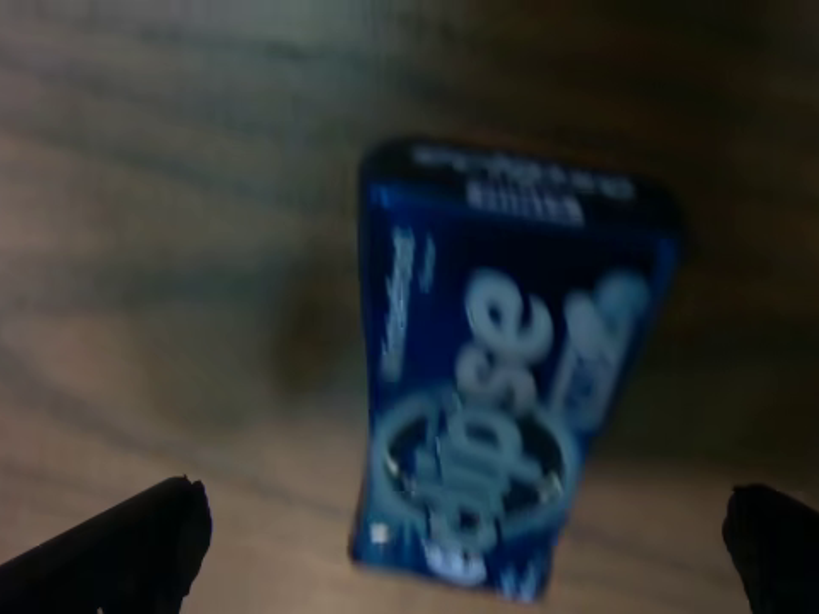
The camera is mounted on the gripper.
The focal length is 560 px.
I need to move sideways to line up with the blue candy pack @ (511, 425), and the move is 0.6 cm to the right.
